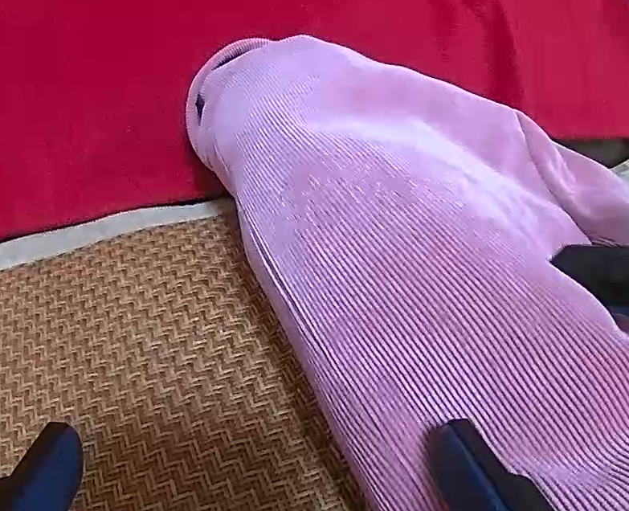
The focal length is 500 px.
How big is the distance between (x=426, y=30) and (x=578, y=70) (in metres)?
0.190

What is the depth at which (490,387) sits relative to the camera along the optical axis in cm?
12.6

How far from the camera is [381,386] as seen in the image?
13.6cm

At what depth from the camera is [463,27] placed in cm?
39.3

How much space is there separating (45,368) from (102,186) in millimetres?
159

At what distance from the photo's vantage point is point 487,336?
0.135 metres

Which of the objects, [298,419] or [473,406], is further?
[298,419]

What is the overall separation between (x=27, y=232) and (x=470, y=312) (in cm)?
30.3

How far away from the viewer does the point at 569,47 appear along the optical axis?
438mm

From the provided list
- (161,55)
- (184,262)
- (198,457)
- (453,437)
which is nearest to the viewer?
(453,437)

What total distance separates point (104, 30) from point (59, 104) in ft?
0.219

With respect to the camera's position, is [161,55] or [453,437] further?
[161,55]

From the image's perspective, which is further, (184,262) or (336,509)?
(184,262)

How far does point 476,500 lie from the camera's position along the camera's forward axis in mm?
88

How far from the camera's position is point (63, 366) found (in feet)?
0.678

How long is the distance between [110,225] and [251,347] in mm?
135

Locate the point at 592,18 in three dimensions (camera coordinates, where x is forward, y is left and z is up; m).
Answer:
(0.462, -0.329, 0.277)

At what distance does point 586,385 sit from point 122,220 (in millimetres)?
270

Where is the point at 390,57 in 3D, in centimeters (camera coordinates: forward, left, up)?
(37.8, -6.4, 16.1)

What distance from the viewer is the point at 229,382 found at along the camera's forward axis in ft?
0.674

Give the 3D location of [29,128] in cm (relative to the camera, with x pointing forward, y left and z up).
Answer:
(30.9, 20.4, 9.6)

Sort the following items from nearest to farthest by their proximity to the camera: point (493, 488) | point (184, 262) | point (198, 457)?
point (493, 488), point (198, 457), point (184, 262)

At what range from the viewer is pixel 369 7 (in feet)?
1.226
